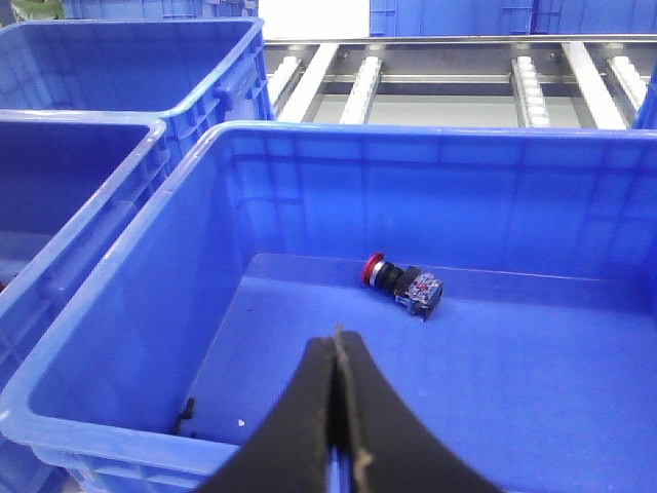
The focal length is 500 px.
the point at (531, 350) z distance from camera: 0.448 m
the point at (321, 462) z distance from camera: 0.067 m
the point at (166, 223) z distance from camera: 0.392 m
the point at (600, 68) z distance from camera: 0.974 m
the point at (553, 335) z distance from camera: 0.458 m
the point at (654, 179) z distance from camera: 0.427 m
